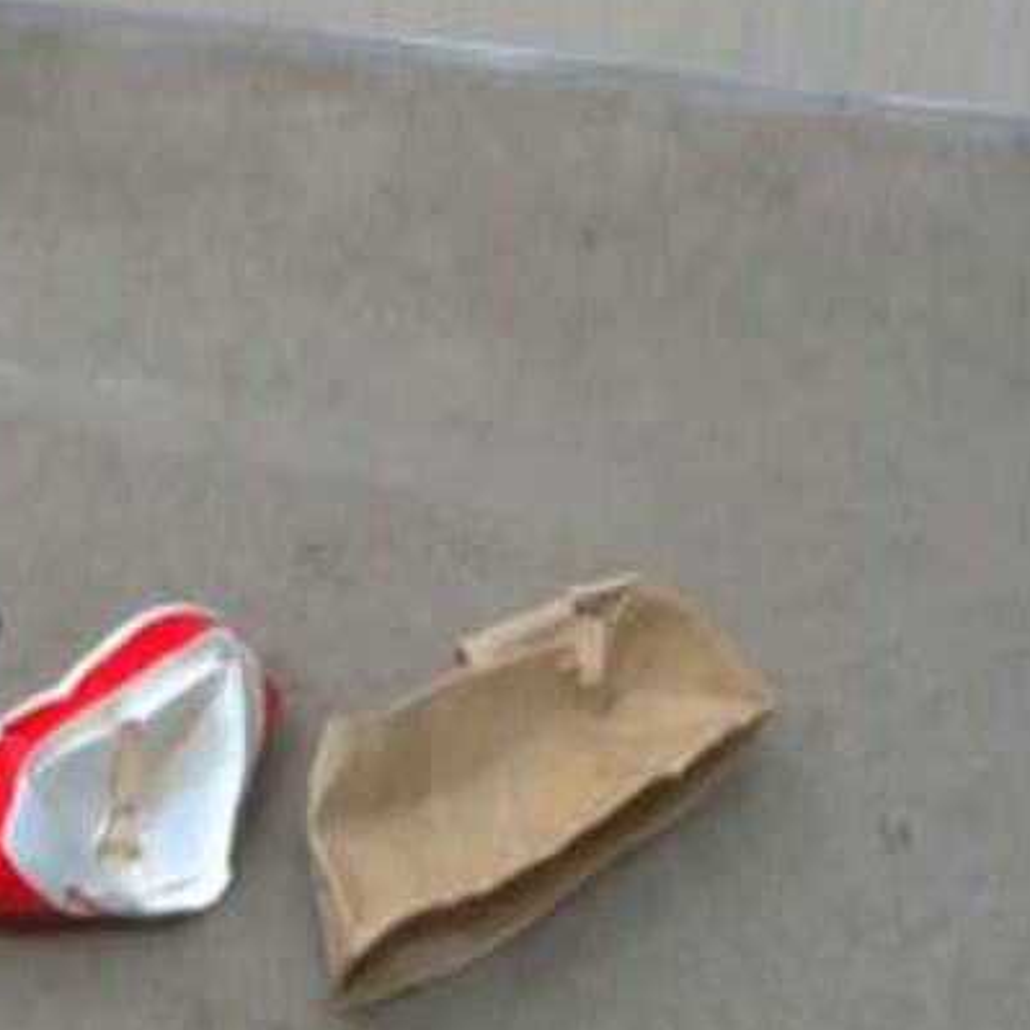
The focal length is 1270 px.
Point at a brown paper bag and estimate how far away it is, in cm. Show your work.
Location: (471, 801)
Opposite edges: (318, 890), (727, 643)
Size in the image = sqrt((727 - 318)^2 + (890 - 643)^2) = 478 px
Physical size ≈ 19.3 cm
Depth = focal length * physical size / size in the image = 1270 * 19.3 / 478 = 51.3 cm
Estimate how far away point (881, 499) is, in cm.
68.8
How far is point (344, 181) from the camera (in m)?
0.90
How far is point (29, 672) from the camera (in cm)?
59.2
